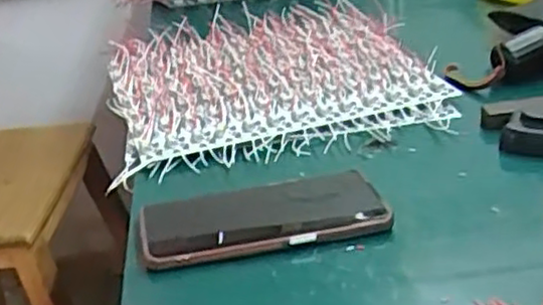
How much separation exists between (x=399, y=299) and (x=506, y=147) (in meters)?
0.197

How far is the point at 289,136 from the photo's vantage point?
0.588 metres

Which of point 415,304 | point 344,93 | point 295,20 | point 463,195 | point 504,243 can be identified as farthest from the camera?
point 295,20

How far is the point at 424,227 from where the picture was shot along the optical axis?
0.471 m

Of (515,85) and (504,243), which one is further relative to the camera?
(515,85)

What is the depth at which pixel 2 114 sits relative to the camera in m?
1.472

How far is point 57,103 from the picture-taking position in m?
1.385

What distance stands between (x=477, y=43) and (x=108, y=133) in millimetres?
680

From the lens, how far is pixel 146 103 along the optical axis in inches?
25.81

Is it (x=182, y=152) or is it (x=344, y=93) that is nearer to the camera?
(x=182, y=152)

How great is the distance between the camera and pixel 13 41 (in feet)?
4.449

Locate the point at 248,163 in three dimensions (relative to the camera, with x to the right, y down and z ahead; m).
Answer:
(-0.018, 0.009, 0.575)

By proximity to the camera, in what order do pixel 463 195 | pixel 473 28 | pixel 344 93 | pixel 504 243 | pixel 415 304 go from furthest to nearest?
pixel 473 28
pixel 344 93
pixel 463 195
pixel 504 243
pixel 415 304

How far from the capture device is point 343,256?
0.451m

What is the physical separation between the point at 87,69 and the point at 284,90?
725 mm

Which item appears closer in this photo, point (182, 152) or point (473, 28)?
point (182, 152)

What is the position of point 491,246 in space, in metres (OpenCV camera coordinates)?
(0.138, 0.059, 0.450)

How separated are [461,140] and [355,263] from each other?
19.0cm

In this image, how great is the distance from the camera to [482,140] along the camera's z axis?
1.933ft

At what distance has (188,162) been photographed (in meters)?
0.569

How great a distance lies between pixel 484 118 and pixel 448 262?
197 mm

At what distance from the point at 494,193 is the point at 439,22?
0.631 m

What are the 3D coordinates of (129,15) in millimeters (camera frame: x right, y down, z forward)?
(-215, -207, 1074)
